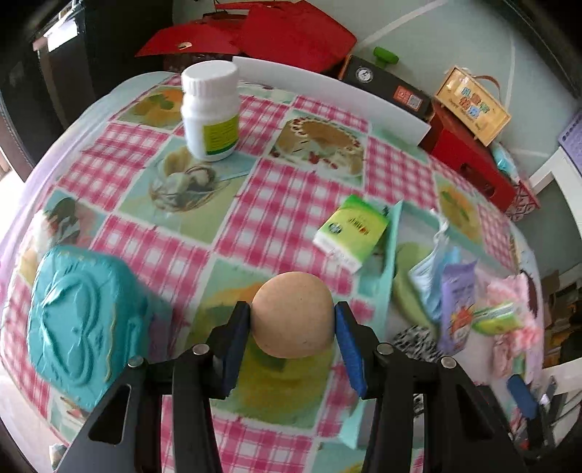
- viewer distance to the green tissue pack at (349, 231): 18cm
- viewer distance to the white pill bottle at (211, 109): 16cm
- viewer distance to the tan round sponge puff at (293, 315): 11cm
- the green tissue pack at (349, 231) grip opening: 5cm
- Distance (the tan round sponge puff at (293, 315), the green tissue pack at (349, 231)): 10cm
